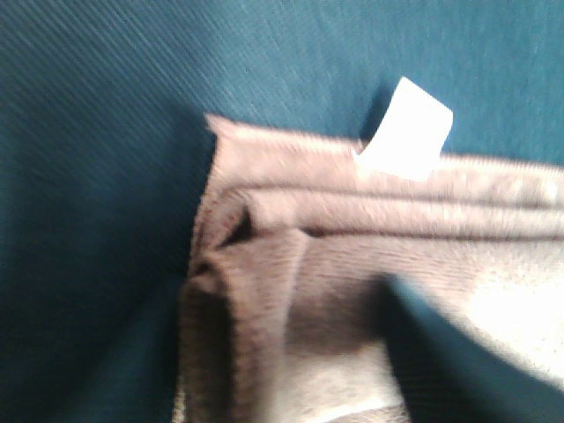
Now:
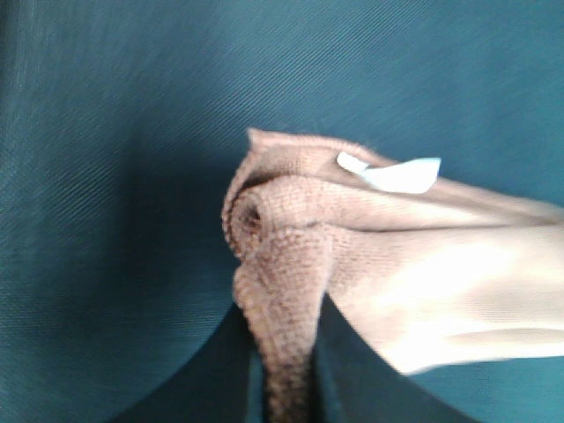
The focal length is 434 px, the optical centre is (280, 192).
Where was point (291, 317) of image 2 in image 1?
moved
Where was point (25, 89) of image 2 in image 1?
out of view
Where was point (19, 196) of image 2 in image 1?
out of view
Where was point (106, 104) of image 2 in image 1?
out of view
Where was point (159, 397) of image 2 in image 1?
on the gripper
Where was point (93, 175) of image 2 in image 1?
out of view
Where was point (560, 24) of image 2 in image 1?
out of view
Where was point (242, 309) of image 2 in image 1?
on the gripper
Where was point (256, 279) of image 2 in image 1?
moved
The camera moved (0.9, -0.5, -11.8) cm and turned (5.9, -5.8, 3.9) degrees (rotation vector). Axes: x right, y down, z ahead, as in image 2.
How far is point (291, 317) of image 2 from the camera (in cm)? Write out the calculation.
Match in image 1: it moved, so can't triangulate
Depth ≈ 9.1 cm
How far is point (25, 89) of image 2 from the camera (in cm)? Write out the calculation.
Match in image 1: out of view, so can't triangulate
Depth ≈ 19.6 cm
